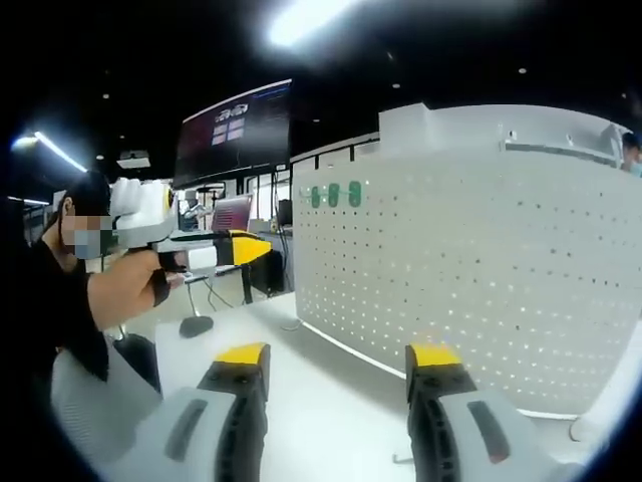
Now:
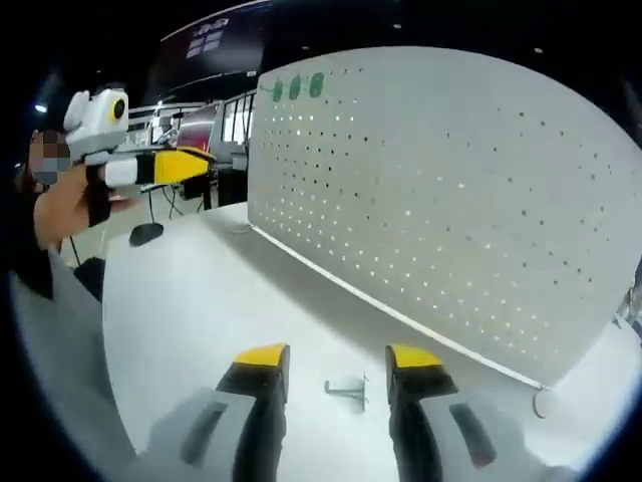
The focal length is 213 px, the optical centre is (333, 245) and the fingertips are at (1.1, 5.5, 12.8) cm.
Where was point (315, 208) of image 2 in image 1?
[357, 295]
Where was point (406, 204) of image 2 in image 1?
[438, 281]
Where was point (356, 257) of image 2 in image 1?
[397, 333]
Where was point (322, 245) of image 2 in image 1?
[366, 326]
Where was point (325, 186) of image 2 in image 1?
[364, 275]
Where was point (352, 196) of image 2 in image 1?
[389, 282]
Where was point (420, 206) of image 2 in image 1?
[450, 281]
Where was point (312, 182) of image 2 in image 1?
[352, 272]
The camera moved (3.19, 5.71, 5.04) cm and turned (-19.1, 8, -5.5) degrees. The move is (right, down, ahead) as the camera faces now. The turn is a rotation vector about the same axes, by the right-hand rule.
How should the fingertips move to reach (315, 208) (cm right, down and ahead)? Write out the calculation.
Same point in image 1: (357, 295)
Lens distortion: too large to triangulate
Estimated depth: about 33.3 cm
Right of the camera: about -2.8 cm
Down from the camera: about -6.0 cm
Offset = (right, down, depth) - fingertips = (-2.8, -6.0, 33.3) - (1.1, 5.5, 12.8) = (-3.9, -11.5, 20.5) cm
Between the fingers? no
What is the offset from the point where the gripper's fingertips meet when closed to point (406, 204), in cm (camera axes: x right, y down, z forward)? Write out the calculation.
Same point in image 1: (438, 281)
Lens distortion: too large to triangulate
Estimated depth: about 23.7 cm
Right of the camera: about 8.7 cm
Down from the camera: about -4.9 cm
Offset = (right, down, depth) - fingertips = (8.7, -4.9, 23.7) - (1.1, 5.5, 12.8) = (7.6, -10.4, 10.9) cm
Between the fingers? no
